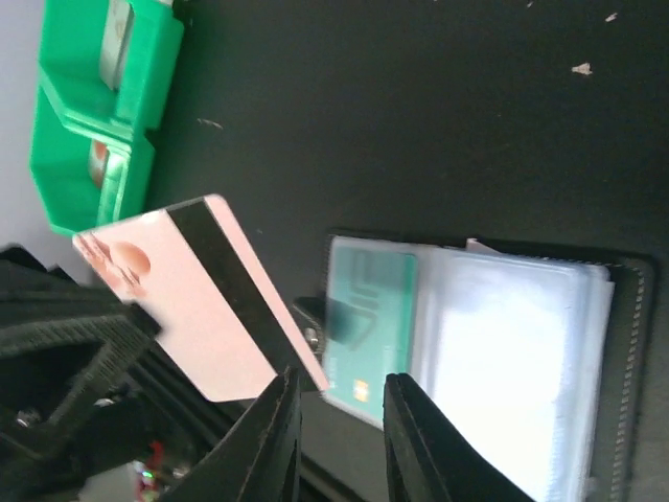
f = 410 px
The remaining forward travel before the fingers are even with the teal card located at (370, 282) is 0.113 meters.
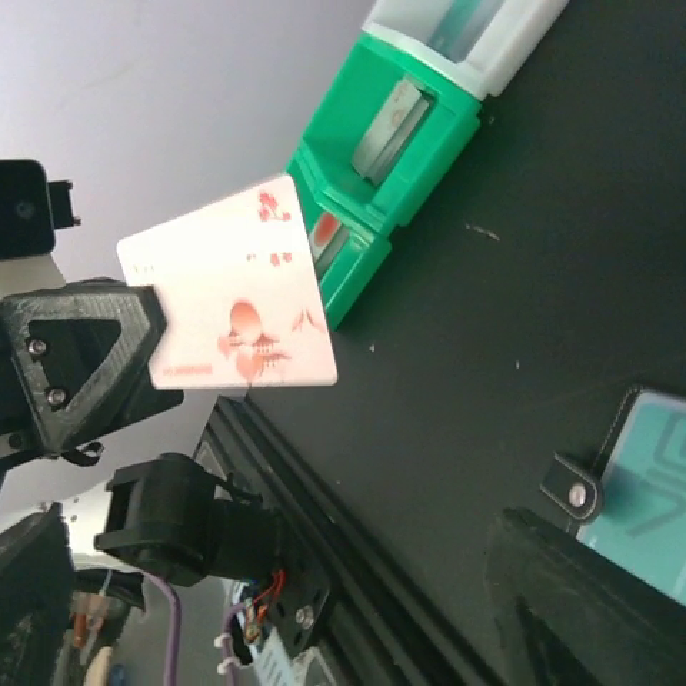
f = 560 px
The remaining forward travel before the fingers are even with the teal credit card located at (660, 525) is 0.098 meters.
